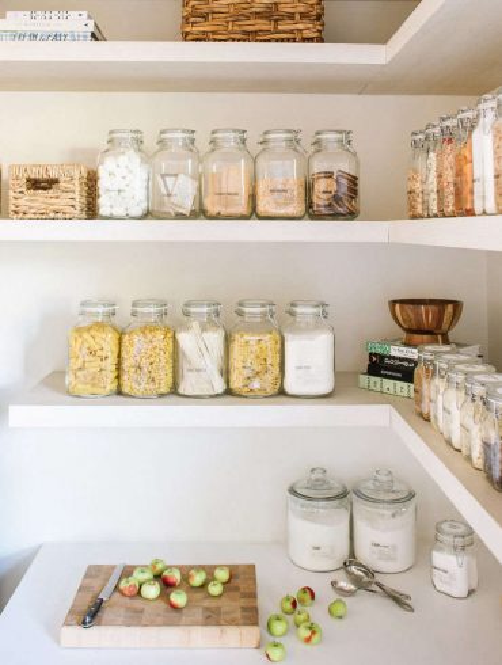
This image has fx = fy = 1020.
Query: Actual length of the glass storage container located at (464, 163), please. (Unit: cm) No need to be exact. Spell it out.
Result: twenty-three centimetres
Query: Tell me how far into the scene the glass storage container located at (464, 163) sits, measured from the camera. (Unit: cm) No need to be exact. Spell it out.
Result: two hundred fourteen centimetres
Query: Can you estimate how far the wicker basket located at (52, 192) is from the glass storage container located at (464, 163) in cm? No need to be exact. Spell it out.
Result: one hundred seven centimetres
